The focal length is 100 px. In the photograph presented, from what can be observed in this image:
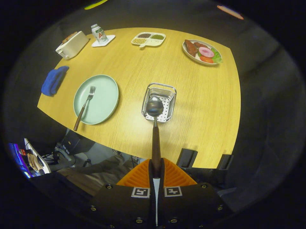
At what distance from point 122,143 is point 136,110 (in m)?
0.13

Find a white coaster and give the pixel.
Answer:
(110, 38)

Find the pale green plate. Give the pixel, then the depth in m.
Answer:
(103, 95), 0.352 m

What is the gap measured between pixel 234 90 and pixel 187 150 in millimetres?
358

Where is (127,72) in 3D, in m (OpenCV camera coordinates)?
(-0.102, -0.188, 0.372)

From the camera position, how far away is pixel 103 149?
3.320ft

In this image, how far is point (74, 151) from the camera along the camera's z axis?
0.71 metres

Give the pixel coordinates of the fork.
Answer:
(85, 107)

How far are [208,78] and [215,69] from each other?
0.08 metres

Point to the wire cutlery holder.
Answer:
(170, 92)

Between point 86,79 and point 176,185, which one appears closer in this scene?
point 176,185

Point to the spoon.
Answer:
(155, 127)

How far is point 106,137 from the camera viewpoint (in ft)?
1.09

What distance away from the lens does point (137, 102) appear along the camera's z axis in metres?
0.35

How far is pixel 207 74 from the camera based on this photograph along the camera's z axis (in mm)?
358

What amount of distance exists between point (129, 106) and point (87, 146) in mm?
933

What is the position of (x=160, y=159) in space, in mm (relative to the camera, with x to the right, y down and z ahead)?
(10, 73, 133)

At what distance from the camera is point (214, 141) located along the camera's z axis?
0.31 meters

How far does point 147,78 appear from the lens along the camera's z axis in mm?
363

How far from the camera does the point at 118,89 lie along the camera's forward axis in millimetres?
329

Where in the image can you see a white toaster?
[72, 45]

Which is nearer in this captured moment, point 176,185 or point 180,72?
point 176,185
